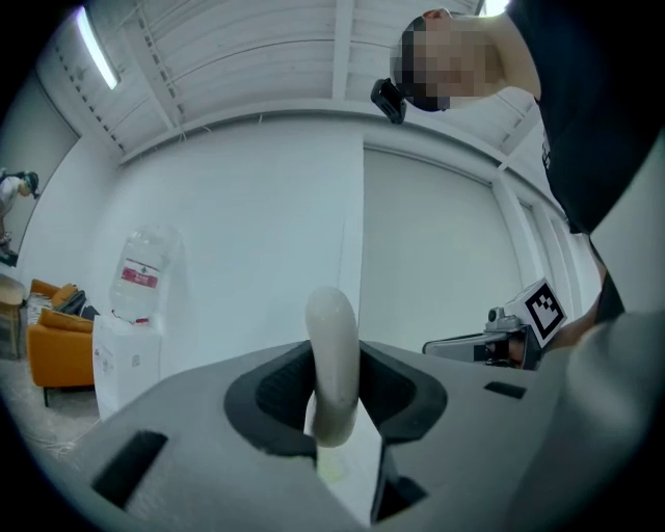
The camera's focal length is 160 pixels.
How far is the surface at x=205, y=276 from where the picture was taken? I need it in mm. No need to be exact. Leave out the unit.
661
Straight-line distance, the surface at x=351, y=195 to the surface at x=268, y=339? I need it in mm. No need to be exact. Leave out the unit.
828
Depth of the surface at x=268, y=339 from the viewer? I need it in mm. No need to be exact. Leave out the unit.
586
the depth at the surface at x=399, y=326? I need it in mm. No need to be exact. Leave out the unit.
771
